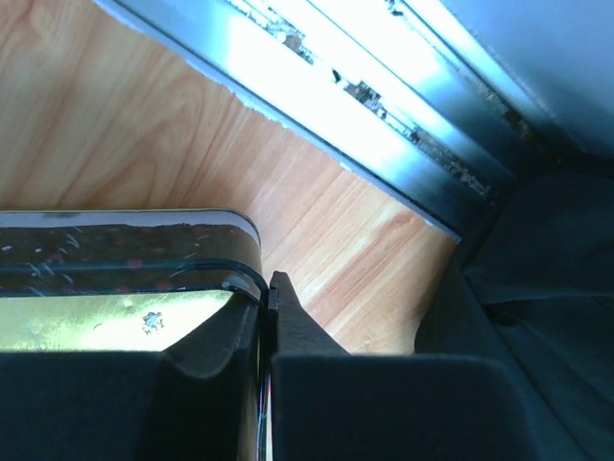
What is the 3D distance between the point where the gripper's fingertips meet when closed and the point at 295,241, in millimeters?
46

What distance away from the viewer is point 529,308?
0.176m

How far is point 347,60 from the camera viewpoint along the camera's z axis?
0.174 metres

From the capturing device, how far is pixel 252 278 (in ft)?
0.431

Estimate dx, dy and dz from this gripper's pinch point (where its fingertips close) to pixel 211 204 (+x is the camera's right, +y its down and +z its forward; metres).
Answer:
(-0.026, -0.030, 0.022)

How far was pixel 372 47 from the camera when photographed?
0.612ft

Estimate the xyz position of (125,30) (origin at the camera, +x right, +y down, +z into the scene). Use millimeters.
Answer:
(-59, -65, 130)

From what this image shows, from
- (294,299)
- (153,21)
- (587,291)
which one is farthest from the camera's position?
(587,291)

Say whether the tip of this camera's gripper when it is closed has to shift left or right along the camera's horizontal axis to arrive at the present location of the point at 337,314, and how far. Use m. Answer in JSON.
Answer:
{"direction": "right", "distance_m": 0.030}

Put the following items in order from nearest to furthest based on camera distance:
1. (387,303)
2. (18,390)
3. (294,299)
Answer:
1. (18,390)
2. (294,299)
3. (387,303)

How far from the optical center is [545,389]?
18.6 cm

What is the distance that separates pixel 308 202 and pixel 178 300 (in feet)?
0.227

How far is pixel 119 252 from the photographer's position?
12.7 cm

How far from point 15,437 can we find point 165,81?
134mm

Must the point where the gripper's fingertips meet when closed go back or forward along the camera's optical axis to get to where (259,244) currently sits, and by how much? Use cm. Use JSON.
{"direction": "forward", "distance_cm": 1.9}

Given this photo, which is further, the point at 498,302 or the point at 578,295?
the point at 498,302

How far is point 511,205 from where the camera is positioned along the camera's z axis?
0.195m

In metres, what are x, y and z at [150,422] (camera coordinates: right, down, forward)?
(-0.012, 0.015, 0.032)

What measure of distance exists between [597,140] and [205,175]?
0.681ft

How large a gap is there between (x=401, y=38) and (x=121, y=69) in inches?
5.09

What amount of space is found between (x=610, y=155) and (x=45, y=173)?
0.911 ft

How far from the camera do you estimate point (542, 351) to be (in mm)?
181

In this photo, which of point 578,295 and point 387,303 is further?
point 387,303

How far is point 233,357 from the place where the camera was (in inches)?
2.88

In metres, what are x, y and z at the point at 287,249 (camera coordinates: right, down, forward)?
(-0.009, 0.009, 0.193)

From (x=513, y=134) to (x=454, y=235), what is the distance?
0.269ft
